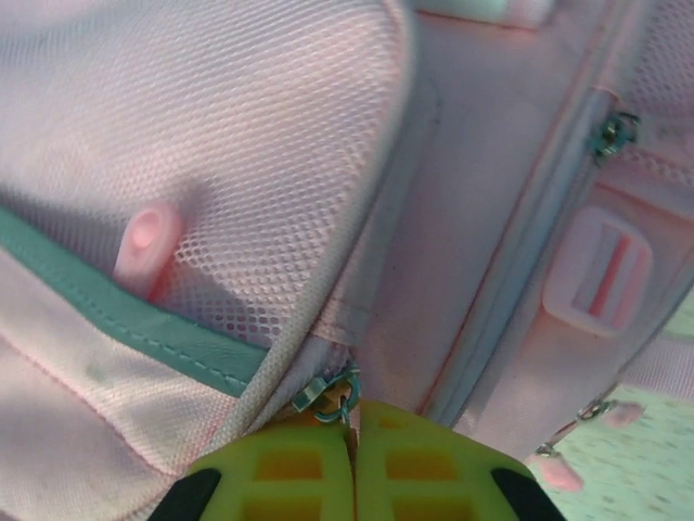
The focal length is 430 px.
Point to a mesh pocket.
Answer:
(218, 130)

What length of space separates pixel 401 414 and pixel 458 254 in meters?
0.039

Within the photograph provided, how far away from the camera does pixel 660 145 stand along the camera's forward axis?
10.9 cm

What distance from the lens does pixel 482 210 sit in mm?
99

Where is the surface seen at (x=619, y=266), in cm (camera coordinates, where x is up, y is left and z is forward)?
(0.0, -7.1, 11.0)

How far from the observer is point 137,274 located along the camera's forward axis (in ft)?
0.299

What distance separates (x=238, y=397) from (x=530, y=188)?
78 millimetres

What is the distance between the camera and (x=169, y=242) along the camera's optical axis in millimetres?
91

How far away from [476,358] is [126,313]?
8.1 cm

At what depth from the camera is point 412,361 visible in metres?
0.102

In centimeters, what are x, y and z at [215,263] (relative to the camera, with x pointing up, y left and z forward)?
(0.0, 2.7, 8.5)

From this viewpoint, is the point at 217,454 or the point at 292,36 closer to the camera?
the point at 217,454

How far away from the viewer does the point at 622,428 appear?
0.190m

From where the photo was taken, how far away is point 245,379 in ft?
0.251

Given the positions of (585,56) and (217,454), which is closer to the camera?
(217,454)

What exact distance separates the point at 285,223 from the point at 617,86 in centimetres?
8.8

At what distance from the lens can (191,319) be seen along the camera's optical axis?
8.5cm
